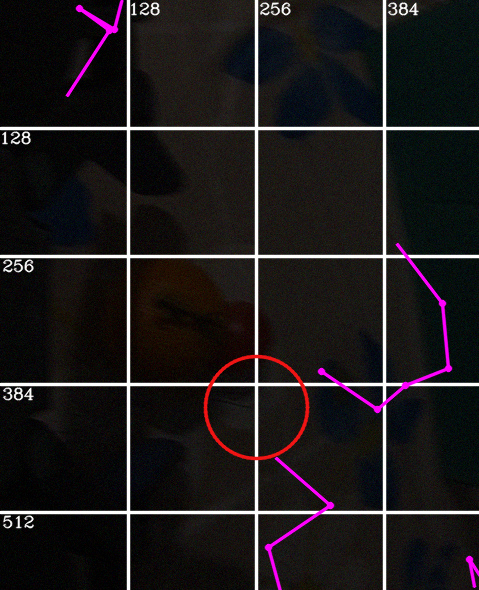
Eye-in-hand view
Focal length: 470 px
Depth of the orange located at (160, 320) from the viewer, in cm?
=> 13.3 centimetres.
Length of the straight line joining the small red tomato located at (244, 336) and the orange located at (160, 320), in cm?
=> 4.4 centimetres.
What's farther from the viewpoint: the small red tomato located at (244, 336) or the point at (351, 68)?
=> The point at (351, 68).
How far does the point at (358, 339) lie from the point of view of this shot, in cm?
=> 23.0 centimetres.
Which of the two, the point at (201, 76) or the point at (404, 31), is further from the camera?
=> The point at (404, 31).
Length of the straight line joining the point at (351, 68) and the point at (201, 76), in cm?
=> 9.8 centimetres.
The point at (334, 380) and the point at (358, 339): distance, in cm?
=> 2.6 centimetres.
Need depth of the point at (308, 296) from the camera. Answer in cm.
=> 21.2 centimetres.
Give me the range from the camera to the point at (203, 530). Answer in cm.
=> 17.8 centimetres.
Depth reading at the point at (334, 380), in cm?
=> 22.0 centimetres.
